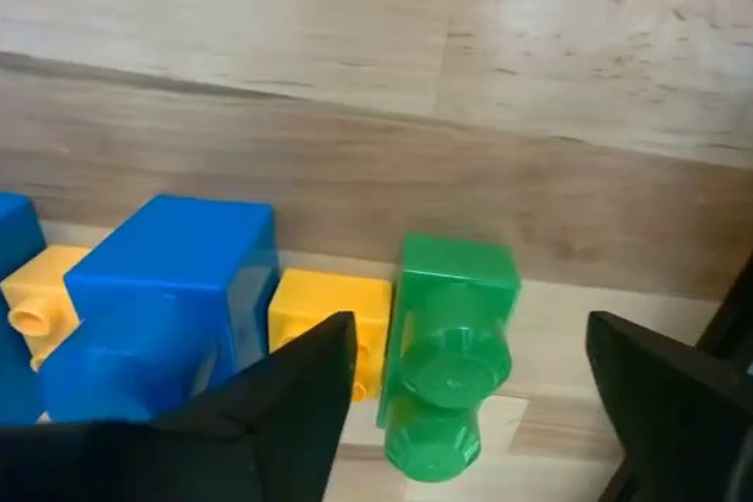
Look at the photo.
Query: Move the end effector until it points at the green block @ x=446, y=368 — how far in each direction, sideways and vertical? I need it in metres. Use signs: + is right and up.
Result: (-0.008, -0.009)
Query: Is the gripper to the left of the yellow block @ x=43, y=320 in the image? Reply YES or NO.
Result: NO
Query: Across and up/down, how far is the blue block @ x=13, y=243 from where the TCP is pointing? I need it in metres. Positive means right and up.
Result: (-0.120, 0.017)
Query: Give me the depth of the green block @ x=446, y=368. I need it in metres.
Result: 0.109
